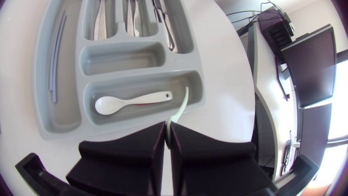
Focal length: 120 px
The estimated depth of the white spoon at <131, 102> from the camera is nineteen centimetres.
The estimated depth of the spot at <88, 78> from the camera is thirteen centimetres.
The estimated depth of the spot at <131, 7> from the camera is twenty-one centimetres.
The estimated depth of the spot at <245, 27> from the camera is seventy-five centimetres.
The estimated depth of the spot at <97, 61> from the camera is seventeen centimetres.
The estimated depth of the spot at <117, 89> from the camera is eighteen centimetres.
The depth at the spot at <78, 158> is fourteen centimetres.
